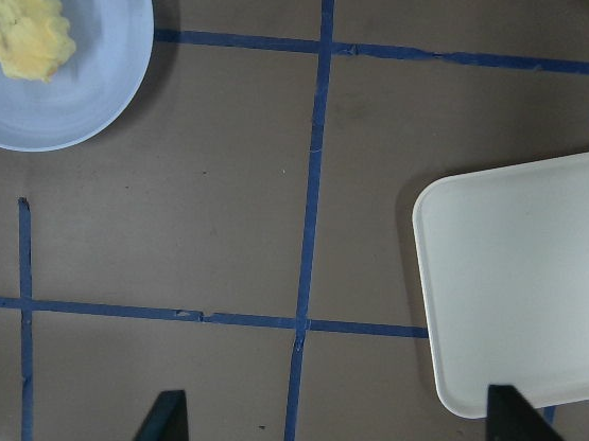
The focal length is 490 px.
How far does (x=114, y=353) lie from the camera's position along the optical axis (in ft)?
1.46

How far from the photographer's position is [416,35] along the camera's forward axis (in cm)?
40.0

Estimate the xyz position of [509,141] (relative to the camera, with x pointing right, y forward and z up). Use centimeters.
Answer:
(18.0, 41.2, 6.6)

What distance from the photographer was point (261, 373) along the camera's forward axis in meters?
0.45

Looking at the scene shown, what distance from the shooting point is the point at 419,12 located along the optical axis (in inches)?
15.62

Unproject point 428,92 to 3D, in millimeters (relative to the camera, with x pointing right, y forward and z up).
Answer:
(110, 406, 105)

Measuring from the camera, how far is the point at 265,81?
0.41 meters

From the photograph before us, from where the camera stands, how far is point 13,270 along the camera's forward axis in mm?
433

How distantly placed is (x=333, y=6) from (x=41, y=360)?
1.309ft

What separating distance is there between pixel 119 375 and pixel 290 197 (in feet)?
0.74

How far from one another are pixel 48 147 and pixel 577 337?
0.48 meters

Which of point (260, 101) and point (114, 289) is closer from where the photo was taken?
point (260, 101)

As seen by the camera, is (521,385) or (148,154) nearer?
(148,154)

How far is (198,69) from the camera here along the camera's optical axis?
1.331 ft

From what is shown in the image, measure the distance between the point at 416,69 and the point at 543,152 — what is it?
0.422 ft

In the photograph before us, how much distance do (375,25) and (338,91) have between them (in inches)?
2.34

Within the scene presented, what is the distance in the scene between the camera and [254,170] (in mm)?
417

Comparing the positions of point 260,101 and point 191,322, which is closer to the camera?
point 260,101

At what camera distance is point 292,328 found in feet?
1.44

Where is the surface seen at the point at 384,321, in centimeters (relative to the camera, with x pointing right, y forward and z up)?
(8.0, 43.8, -9.0)

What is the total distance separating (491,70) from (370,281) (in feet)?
0.67
